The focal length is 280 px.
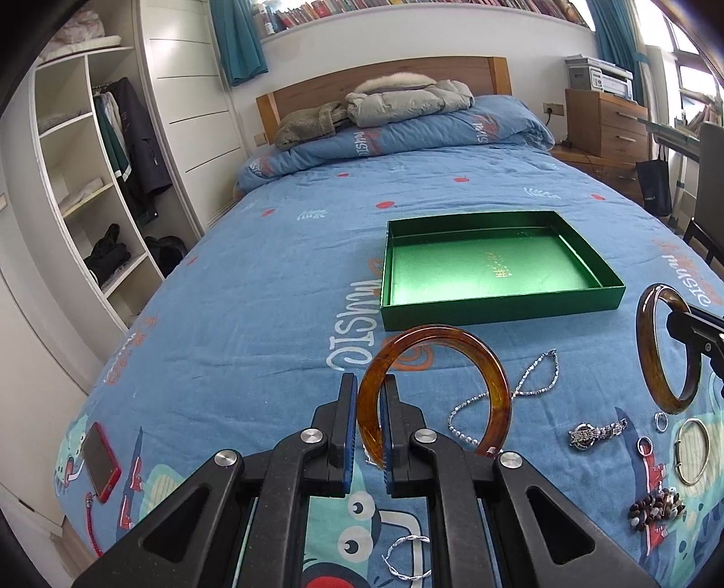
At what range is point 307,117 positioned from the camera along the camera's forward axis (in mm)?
1069

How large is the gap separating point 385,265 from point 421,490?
11.75 inches

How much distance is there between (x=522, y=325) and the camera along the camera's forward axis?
26.5cm

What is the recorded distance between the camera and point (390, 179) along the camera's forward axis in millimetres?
766

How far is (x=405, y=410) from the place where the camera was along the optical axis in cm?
9.2

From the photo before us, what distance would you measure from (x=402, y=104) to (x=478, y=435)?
126.1cm

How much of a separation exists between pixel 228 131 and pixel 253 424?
1.871 metres

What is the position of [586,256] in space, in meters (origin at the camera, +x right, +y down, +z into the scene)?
(0.315, -0.075, 0.308)

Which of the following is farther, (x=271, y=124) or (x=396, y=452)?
(x=271, y=124)

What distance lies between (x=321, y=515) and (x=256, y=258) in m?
0.489

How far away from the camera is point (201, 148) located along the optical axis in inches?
45.46

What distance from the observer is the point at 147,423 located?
10.65 inches

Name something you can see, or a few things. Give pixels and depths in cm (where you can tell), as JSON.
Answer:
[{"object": "silver necklace", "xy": [521, 393]}, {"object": "bead bracelet", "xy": [656, 507]}, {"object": "red phone", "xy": [100, 457]}, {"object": "watch", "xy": [593, 434]}, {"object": "amber bangle", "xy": [453, 344]}, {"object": "open green box", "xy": [493, 267], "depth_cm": 34.9}]

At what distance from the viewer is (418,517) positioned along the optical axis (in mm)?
162

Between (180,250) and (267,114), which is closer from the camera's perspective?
(180,250)

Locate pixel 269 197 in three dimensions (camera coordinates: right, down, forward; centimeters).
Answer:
(-37.0, -41.3, 94.0)

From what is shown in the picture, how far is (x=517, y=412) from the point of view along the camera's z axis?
0.200m

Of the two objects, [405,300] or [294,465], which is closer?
[294,465]
